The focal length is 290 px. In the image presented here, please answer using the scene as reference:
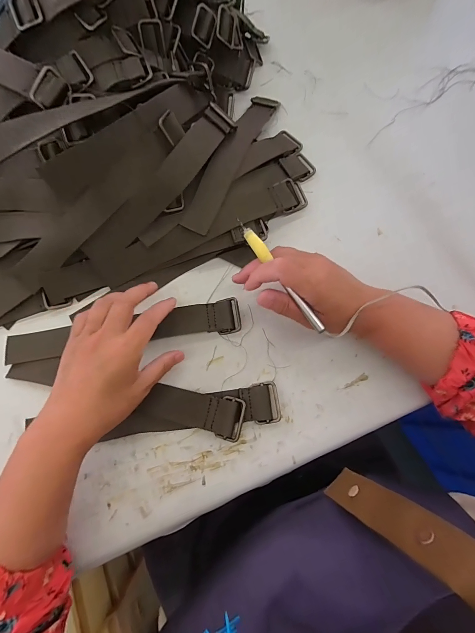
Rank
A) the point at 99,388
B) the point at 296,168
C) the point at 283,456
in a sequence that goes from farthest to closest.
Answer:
1. the point at 296,168
2. the point at 283,456
3. the point at 99,388

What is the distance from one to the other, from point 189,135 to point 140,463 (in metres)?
0.367

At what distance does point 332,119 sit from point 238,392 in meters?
0.417

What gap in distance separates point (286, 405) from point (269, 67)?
0.512m

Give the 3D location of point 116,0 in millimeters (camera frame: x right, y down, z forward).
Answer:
(-136, -356, 331)

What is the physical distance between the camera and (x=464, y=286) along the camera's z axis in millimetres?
359

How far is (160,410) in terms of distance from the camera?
317 mm

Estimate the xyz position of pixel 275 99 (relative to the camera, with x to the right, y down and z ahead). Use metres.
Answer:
(0.058, -0.330, 0.447)

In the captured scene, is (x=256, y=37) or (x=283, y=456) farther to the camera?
(x=256, y=37)

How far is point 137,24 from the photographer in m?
0.346

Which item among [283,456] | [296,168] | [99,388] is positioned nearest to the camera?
[99,388]

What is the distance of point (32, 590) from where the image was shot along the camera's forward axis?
0.719 ft

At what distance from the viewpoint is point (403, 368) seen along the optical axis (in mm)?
321

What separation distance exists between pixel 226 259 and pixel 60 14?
0.316m

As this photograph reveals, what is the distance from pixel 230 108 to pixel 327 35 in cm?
21.4

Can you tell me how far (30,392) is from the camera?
1.106 feet

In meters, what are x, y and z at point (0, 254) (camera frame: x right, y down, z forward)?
(-0.286, -0.075, 0.355)

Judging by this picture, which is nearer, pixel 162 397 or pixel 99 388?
pixel 99 388

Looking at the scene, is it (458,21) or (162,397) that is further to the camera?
(458,21)

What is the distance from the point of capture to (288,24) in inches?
18.67

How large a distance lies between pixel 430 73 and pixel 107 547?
0.744 metres

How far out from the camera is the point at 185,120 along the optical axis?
13.48 inches

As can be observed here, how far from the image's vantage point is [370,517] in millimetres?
214
